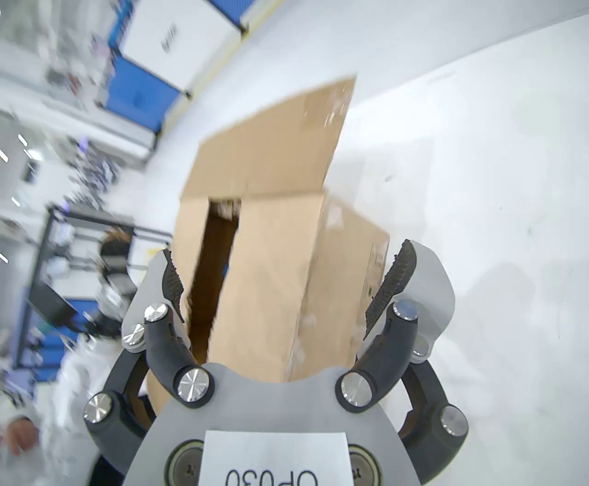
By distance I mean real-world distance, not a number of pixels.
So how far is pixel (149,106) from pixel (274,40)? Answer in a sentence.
I get 2.72 meters.
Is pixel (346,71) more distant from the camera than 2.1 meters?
No.
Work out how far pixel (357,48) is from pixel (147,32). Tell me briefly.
2.68 meters or so.
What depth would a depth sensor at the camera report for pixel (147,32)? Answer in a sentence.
The camera is 2.36 meters from pixel (147,32).
